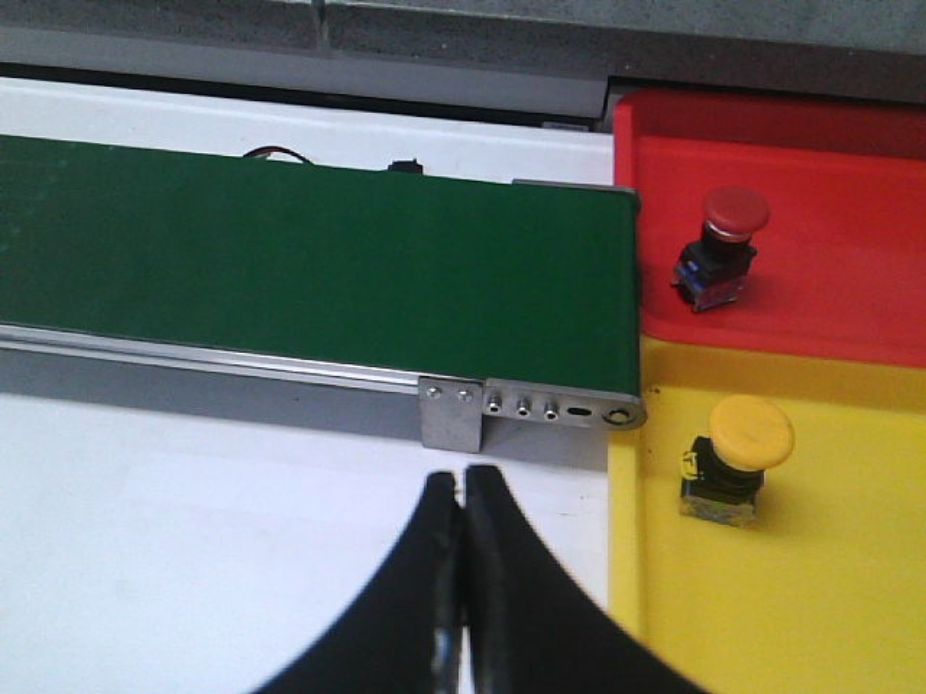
Q: What is the lateral distance, with direction, from the gripper tips to the yellow tray seen at (839, 593)?
A: Right: 0.183 metres
Q: Is the red button seen at (724, 239) at a distance of less than 0.7 metres from the tips of the gripper fingers?
A: Yes
Q: How much lateral travel brings the tool tip in line with the red tray seen at (854, 310)?
A: Right: 0.250 metres
Q: Is the yellow button seen at (741, 453) less than 0.4 metres from where the fingers end?
A: Yes
